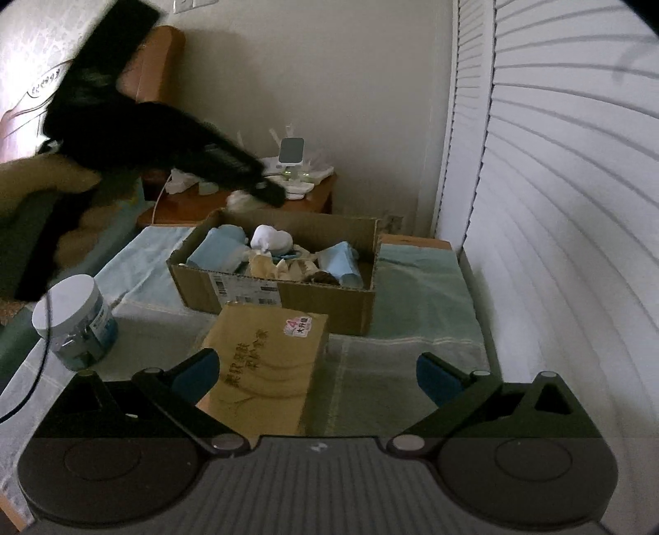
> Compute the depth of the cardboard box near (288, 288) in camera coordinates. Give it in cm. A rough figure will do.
I'd say 29 cm.
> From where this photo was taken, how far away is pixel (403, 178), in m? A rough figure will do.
0.92 m from the camera.
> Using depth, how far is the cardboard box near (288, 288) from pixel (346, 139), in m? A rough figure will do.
About 0.75 m, straight-line.
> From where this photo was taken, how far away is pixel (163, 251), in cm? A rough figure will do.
Maybe 46 cm.
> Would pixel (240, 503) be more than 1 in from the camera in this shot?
Yes.
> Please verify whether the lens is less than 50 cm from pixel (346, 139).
No.
